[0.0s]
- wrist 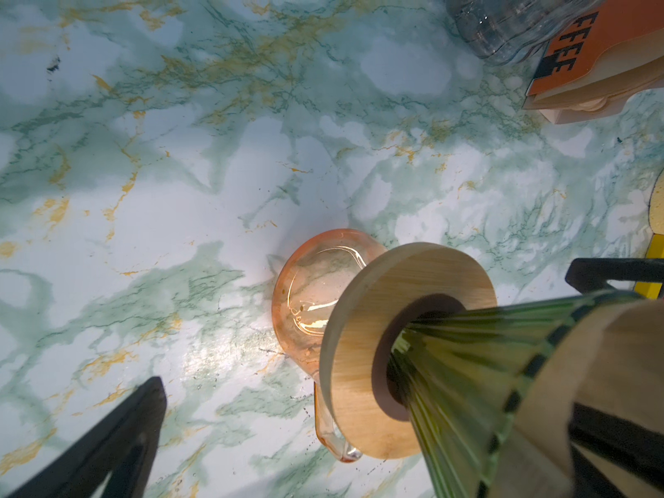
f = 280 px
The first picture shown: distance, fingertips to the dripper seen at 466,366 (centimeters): 5.3
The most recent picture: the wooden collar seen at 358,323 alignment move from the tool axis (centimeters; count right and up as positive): (2.5, 0.4)
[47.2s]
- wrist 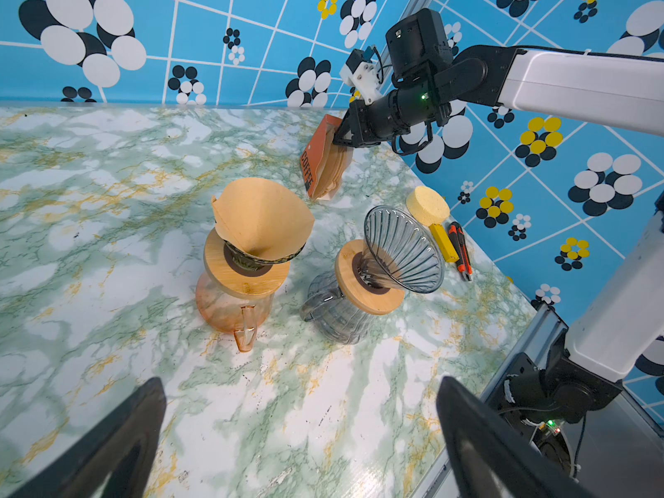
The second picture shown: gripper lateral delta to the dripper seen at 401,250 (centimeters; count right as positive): 13.7
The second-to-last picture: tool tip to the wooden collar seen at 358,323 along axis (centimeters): 2.5
